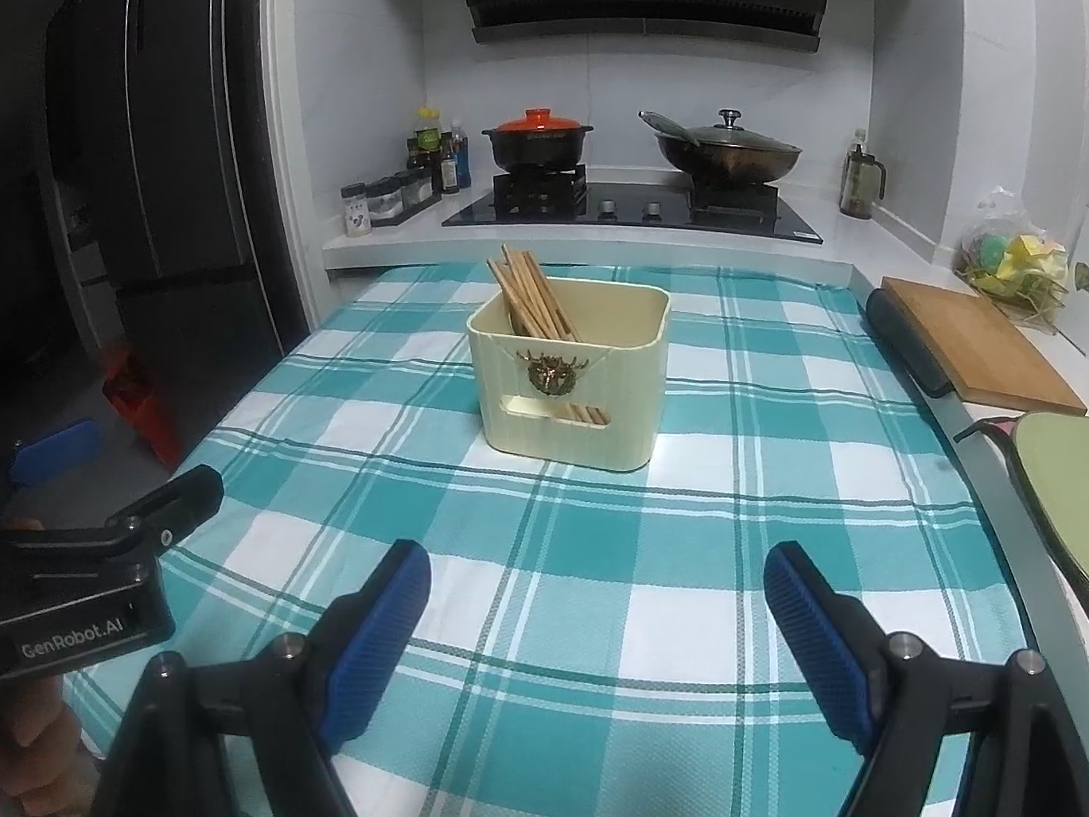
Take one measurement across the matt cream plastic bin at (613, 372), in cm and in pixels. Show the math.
Physical size ≈ 15.9 cm
Opposite edges: (473, 366), (665, 379)
Size in the image = sqrt((665 - 473)^2 + (379 - 366)^2) = 192 px
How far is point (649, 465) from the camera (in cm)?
43.3
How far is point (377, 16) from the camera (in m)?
0.806
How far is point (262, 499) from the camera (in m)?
0.387
